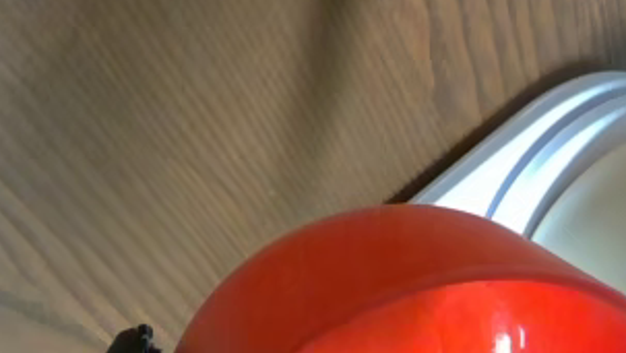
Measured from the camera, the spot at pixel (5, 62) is 20.7 cm away.
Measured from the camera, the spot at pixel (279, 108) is 27.3 cm away.
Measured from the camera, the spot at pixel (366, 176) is 31.7 cm away.
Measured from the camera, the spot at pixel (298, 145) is 28.8 cm away.
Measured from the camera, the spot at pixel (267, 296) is 8.2 cm away.
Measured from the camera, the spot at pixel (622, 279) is 27.6 cm away.
